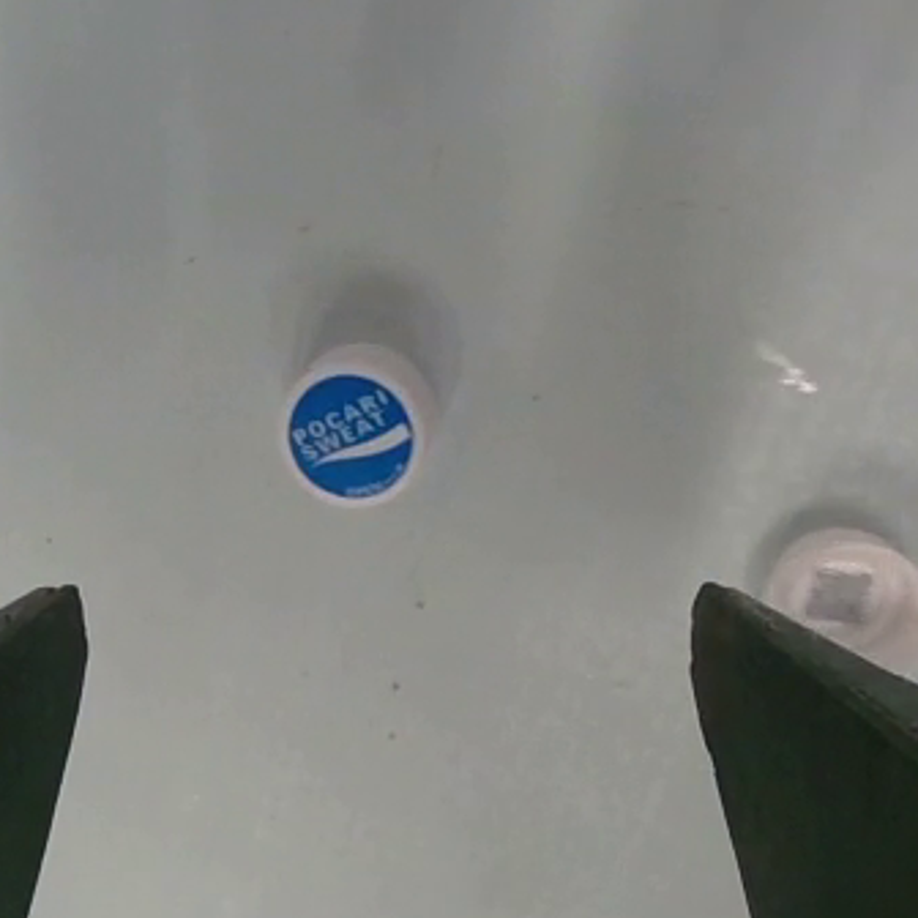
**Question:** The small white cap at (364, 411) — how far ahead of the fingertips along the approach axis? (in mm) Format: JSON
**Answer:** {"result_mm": 57}

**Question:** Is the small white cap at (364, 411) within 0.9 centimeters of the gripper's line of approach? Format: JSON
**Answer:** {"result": false}

